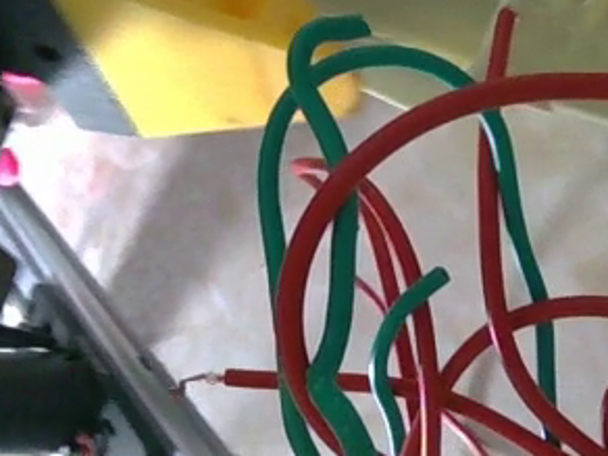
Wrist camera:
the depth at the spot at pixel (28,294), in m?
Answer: 0.587
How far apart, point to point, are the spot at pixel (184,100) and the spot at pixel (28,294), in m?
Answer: 0.447
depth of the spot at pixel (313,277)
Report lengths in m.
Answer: 0.361
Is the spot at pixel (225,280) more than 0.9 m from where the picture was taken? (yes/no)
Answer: No
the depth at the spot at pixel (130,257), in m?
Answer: 0.495
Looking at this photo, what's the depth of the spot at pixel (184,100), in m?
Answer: 0.179
